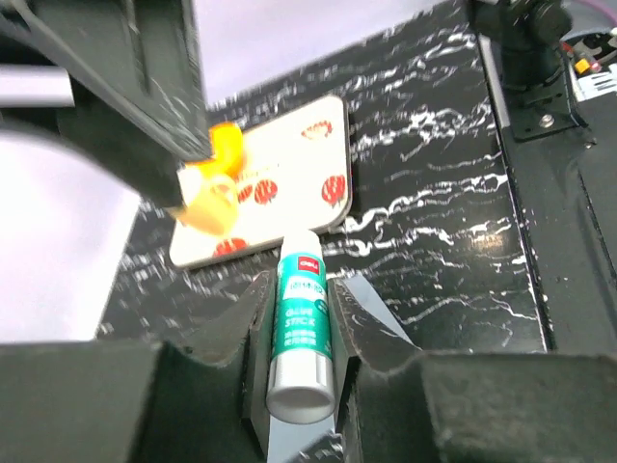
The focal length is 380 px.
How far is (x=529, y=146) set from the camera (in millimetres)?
438

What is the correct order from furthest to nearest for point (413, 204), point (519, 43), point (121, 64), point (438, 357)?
point (413, 204), point (519, 43), point (121, 64), point (438, 357)

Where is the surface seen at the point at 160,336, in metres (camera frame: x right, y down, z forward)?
(-0.238, 0.161, 0.596)

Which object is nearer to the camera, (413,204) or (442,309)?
(442,309)

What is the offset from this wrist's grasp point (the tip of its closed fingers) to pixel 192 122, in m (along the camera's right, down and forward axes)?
(-0.047, -0.066, 0.007)

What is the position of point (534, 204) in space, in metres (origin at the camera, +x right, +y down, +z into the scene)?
(0.244, -0.034, 0.405)

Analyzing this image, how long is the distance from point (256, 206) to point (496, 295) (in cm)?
38.3

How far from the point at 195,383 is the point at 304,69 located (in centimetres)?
78.7

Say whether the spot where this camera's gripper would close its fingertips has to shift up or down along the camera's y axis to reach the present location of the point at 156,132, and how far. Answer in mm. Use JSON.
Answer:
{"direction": "up", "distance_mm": 60}

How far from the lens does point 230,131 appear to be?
66.8cm

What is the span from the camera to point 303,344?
108 millimetres

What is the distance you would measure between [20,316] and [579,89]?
34.38 inches

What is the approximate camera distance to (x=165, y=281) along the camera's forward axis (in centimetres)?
65.3

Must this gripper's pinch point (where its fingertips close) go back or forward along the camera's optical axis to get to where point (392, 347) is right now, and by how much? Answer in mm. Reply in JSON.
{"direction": "back", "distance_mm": 71}

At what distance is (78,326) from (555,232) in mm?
768

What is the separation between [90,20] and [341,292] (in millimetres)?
140

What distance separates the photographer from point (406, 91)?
1.912ft

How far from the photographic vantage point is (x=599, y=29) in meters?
0.464

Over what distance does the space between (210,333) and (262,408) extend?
23 millimetres

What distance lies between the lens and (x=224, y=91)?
0.865 meters

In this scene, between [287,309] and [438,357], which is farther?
[287,309]

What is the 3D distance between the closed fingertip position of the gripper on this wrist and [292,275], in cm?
1.6

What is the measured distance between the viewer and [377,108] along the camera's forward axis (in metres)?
0.596

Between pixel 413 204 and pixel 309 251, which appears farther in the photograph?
pixel 413 204

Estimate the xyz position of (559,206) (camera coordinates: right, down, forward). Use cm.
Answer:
(26.2, -2.9, 39.1)

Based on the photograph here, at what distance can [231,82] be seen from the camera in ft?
2.806

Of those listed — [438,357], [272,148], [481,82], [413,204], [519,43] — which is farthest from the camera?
[272,148]
